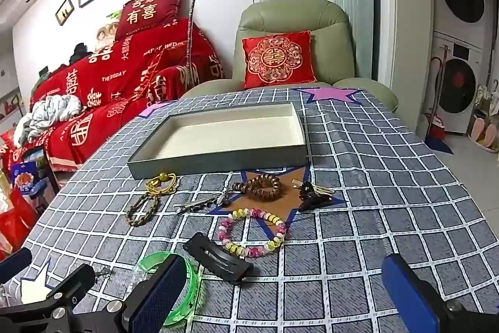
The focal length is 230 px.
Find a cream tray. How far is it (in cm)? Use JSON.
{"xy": [258, 136], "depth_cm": 42.4}
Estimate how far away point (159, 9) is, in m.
1.221
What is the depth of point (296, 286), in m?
0.196
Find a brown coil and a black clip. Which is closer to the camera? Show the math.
Brown coil: pixel (254, 187), depth ≈ 30.2 cm
Black clip: pixel (231, 269), depth ≈ 20.4 cm
Depths: 20.4 < 30.2
Closer: black clip
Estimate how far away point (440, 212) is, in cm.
25.2
